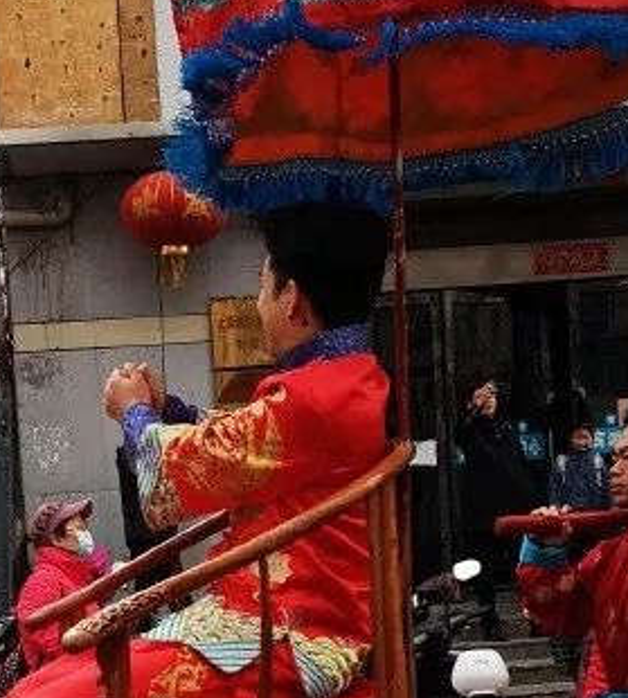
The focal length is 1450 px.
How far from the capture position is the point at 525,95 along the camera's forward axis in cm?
355

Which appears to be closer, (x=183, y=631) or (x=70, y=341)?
(x=183, y=631)

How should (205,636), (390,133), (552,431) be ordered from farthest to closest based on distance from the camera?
(552,431), (390,133), (205,636)

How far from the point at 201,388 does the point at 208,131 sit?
7613mm

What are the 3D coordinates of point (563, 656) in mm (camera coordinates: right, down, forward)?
(1471, 1820, 8666)

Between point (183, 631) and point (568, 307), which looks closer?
point (183, 631)

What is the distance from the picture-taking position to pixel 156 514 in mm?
2734

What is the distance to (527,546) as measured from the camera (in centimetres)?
410

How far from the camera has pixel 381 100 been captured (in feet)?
11.7

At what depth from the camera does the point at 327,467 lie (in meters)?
2.68

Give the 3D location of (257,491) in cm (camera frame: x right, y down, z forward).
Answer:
(-10, 26, 265)

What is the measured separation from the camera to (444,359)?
11385mm

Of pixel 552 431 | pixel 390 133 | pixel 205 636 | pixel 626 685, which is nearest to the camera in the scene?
pixel 205 636

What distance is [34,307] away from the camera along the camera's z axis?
10.6 meters

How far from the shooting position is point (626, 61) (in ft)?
10.9

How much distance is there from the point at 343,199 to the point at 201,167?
0.47m

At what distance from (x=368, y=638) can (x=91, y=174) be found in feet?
26.9

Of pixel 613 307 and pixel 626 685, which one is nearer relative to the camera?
pixel 626 685

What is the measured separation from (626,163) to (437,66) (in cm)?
51

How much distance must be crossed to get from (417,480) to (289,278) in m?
8.56

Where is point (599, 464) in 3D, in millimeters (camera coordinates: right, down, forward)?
(1914, 795, 10055)

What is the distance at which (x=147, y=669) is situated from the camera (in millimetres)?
2686

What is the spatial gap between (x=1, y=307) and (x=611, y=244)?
6084 mm
